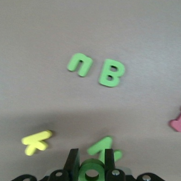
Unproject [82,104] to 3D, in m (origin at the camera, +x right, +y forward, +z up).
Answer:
(-0.010, 0.220, -0.017)

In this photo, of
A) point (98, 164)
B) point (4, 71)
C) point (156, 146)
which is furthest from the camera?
point (4, 71)

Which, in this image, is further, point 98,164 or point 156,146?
point 156,146

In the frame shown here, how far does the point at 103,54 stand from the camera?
218mm

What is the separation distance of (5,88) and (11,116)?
0.035 meters

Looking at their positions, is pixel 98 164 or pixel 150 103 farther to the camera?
pixel 150 103

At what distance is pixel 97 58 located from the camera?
0.219 m

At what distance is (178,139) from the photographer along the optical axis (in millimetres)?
207

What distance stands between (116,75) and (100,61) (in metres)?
0.027

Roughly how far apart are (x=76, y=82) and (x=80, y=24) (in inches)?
2.81

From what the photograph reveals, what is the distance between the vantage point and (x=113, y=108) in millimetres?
216

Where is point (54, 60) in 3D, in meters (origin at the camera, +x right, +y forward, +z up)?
(-0.043, 0.224, 0.037)

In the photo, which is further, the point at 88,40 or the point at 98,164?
the point at 88,40

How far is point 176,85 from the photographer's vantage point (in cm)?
20.8

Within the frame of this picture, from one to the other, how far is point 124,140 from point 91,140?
0.040m

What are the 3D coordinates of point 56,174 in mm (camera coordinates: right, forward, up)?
(-22, 117, -54)

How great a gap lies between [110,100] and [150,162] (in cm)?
8.8

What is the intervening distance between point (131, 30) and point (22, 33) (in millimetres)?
135

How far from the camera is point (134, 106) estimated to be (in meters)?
0.213

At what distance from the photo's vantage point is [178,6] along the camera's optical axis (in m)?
0.210

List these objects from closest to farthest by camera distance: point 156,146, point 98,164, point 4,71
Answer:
point 98,164, point 156,146, point 4,71

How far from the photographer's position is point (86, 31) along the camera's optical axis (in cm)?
22.1

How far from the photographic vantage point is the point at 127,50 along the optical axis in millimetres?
215
